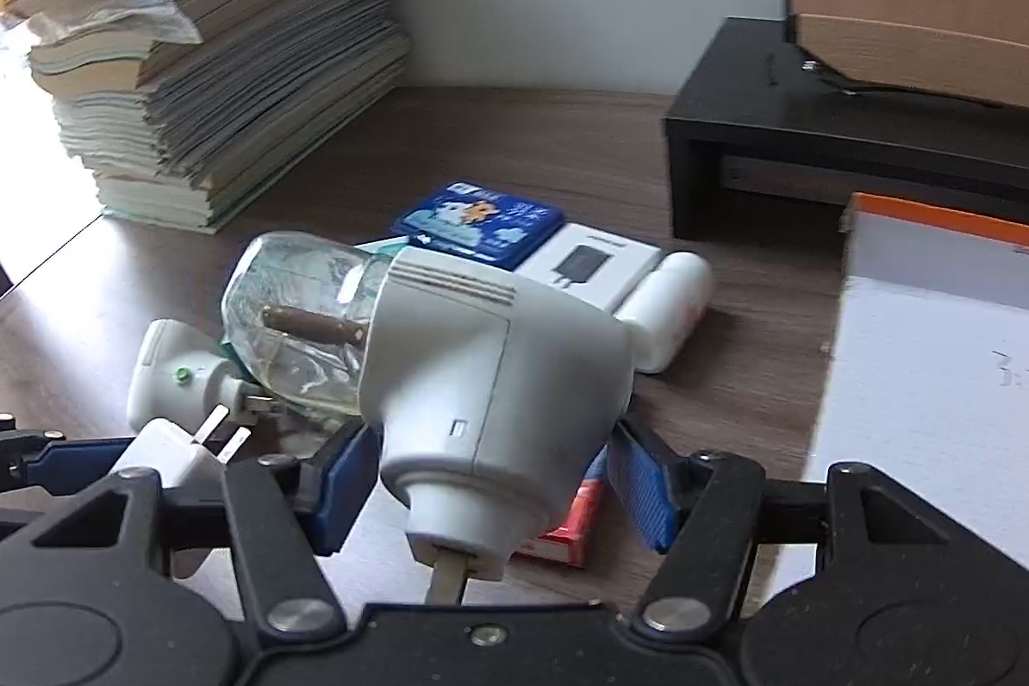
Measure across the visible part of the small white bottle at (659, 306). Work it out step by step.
Physical size: about 3.1 cm
Endpoints: (634, 289), (692, 329)
Size in pixels = sqrt((692 - 634)^2 + (329 - 289)^2) = 70 px
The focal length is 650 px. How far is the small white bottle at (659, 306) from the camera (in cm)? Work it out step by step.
Depth = focal length * physical size / size in pixels = 650 * 3.1 / 70 = 28.8 cm
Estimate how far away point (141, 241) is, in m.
0.502
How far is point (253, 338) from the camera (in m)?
0.141
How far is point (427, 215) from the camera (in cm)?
36.9
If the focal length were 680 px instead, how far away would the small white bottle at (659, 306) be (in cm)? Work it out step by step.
Depth = focal length * physical size / size in pixels = 680 * 3.1 / 70 = 30.1 cm
